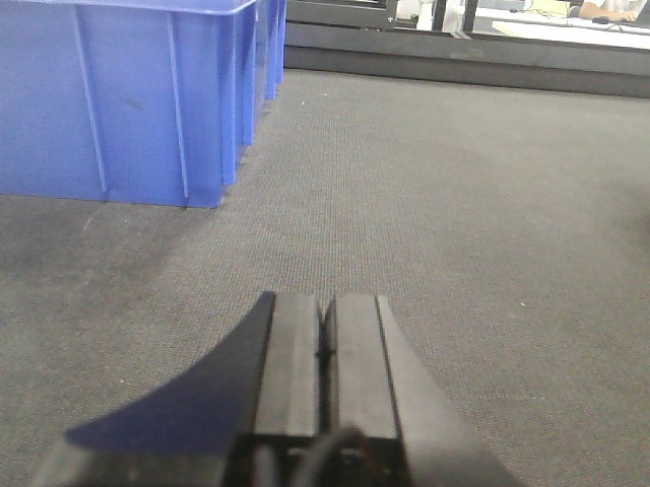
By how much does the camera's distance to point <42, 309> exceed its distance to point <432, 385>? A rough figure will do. My estimate is 224 mm.
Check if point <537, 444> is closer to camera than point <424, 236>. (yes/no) Yes
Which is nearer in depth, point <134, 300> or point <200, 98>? Pretty sure it's point <134, 300>.
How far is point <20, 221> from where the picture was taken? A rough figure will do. 407 mm.
